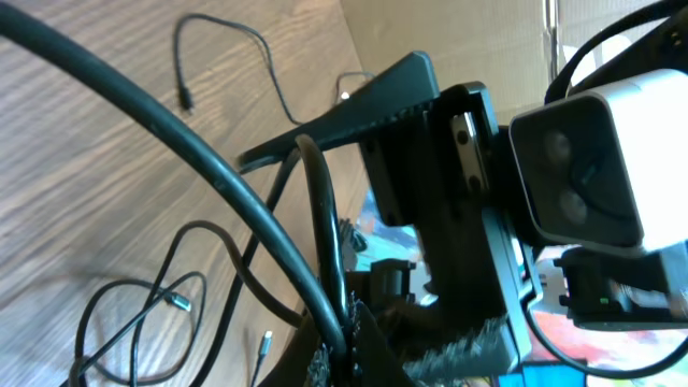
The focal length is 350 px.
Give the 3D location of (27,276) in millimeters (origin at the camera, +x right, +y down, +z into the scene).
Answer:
(-226, 59, 246)

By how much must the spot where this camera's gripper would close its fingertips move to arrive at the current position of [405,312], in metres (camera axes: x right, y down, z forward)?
(0.031, 0.024, 0.075)

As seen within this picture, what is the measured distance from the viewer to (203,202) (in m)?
0.396

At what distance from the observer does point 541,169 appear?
0.113 m

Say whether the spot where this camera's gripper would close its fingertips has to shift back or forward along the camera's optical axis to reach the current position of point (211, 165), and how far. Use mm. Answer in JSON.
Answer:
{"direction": "back", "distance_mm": 33}

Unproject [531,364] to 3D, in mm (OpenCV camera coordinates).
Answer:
(704, 645, 1307)

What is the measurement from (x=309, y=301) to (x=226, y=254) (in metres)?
0.375

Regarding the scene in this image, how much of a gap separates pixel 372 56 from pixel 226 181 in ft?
2.951

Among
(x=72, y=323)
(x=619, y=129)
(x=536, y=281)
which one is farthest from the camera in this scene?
(x=72, y=323)

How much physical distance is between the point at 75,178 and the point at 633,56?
0.368 meters

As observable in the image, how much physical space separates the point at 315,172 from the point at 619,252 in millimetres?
83

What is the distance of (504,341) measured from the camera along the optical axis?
0.134m

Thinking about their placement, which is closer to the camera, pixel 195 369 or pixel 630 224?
pixel 630 224

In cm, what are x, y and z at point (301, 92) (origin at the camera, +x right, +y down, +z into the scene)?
(-7.7, -17.9, 62.0)

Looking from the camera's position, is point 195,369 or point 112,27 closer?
point 112,27

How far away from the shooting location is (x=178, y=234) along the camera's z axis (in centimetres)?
36.1

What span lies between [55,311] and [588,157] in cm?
34.2

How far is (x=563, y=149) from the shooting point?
10.1 centimetres

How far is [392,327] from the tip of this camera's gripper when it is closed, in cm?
7.8

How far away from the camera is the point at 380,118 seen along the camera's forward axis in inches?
5.11

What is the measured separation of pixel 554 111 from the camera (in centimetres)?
10.2

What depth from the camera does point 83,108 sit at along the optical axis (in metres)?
0.291

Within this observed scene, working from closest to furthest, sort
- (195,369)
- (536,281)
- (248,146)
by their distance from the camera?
(536,281), (195,369), (248,146)

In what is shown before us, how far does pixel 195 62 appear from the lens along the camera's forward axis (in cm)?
40.6

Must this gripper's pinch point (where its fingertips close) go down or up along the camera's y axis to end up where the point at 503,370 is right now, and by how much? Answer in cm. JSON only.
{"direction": "down", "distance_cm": 3.4}

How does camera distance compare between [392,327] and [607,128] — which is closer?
[607,128]

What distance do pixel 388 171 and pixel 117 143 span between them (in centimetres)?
27.0
